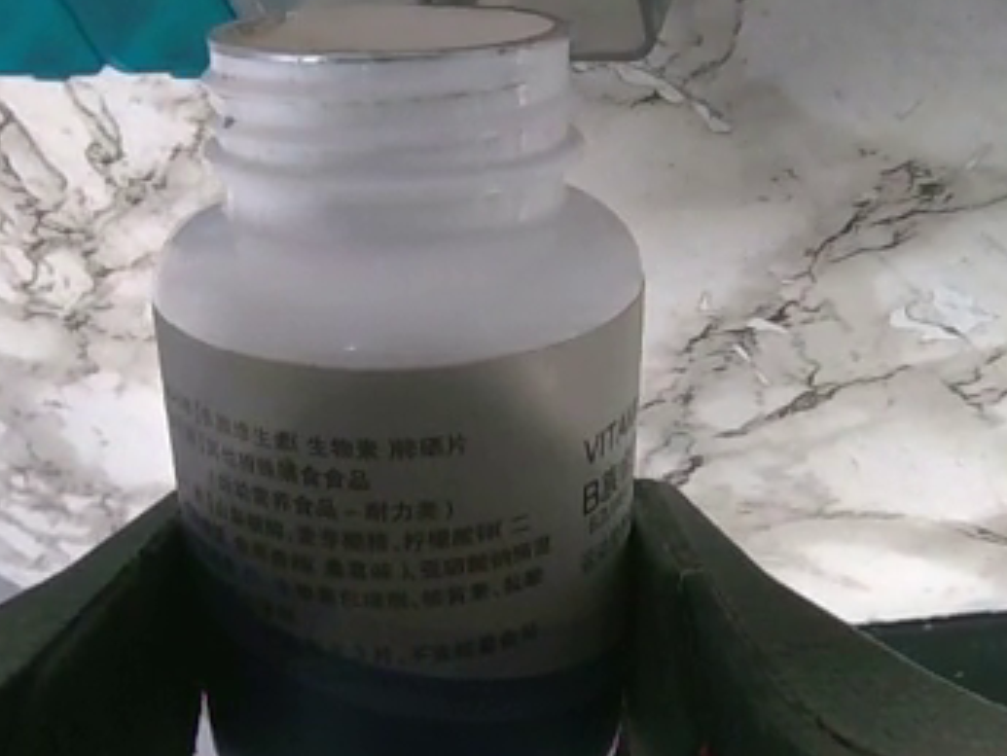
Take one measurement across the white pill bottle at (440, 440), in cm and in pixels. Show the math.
Real size ≈ 4.6 cm
Endpoints: (173, 440), (631, 440)
Apparent size = 631 − 173 = 458 px
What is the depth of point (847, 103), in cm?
15.5
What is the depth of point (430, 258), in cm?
10.2
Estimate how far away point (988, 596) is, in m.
0.244
